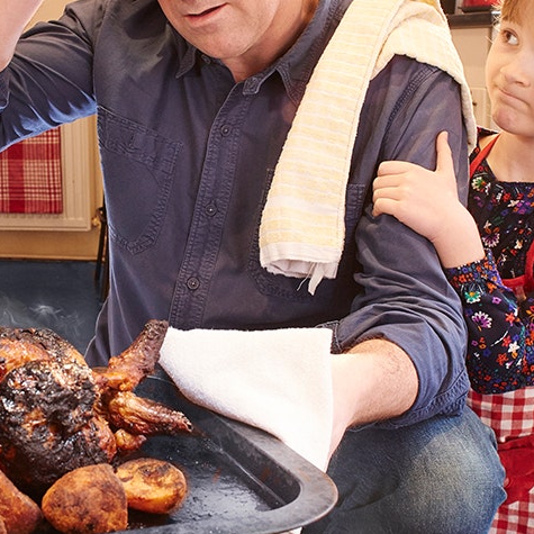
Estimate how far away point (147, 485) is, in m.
0.56
